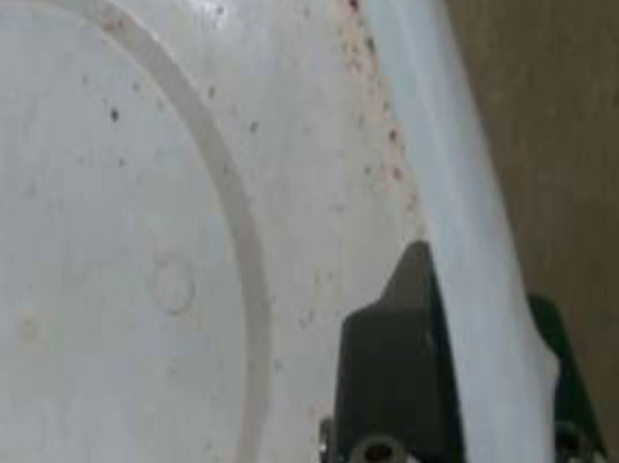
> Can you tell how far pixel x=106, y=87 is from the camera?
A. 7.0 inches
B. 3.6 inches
A
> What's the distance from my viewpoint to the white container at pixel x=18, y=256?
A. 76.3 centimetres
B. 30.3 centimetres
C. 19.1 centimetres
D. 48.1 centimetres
C
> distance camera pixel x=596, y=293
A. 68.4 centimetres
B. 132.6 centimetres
A
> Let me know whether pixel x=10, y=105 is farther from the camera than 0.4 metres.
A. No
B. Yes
A
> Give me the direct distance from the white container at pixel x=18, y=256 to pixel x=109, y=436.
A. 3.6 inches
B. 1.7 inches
B
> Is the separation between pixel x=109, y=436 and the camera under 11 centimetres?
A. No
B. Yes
A
